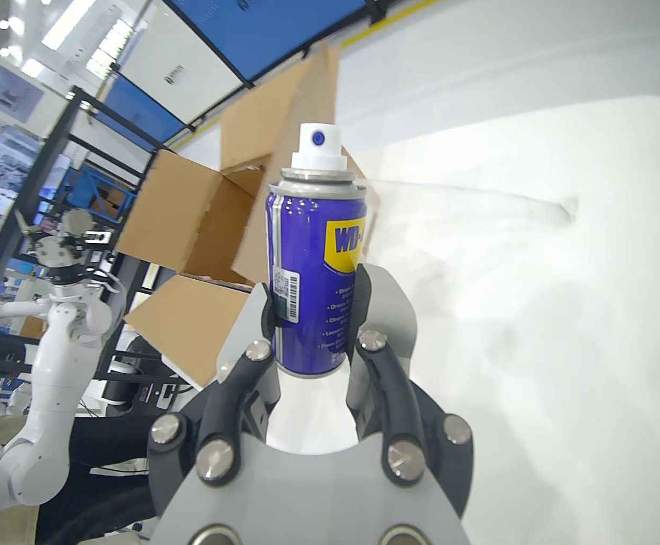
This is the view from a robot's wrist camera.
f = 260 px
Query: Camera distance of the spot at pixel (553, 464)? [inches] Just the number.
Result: 9.5
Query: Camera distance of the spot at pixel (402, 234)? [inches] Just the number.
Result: 16.8
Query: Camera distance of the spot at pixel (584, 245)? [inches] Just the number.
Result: 11.1
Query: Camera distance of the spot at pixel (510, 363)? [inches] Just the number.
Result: 11.4
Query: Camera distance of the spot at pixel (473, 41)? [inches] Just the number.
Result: 51.6
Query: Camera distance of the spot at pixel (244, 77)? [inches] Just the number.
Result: 105.3
